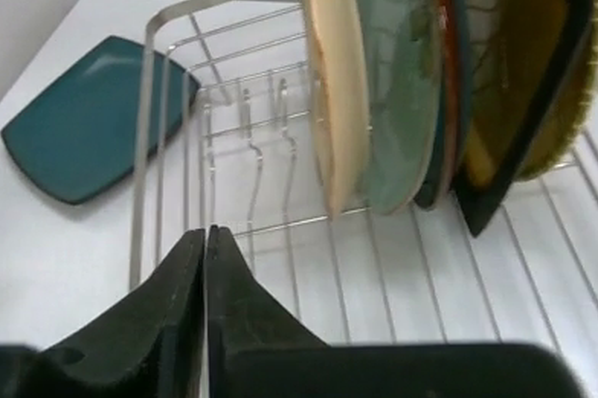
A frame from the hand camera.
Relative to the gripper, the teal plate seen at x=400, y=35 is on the right.
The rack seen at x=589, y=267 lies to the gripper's right.
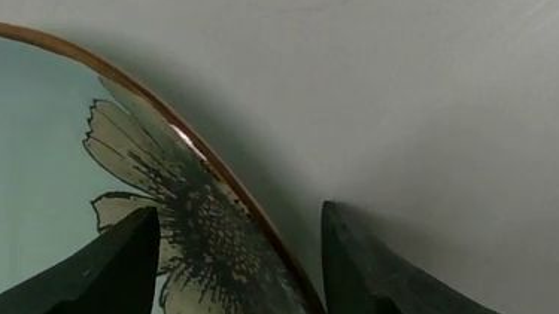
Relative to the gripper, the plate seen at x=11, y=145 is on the left.
